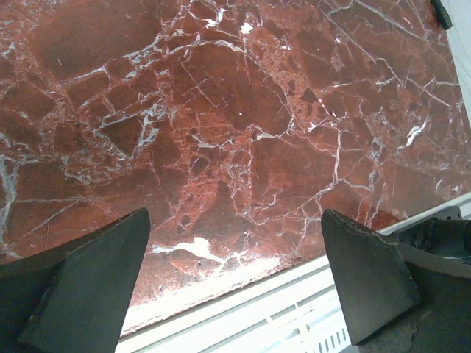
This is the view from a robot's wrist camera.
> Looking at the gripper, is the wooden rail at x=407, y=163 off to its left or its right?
The camera can't see the wooden rail from here.
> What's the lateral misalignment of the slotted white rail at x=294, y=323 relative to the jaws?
Estimate: 7.9cm to the right.
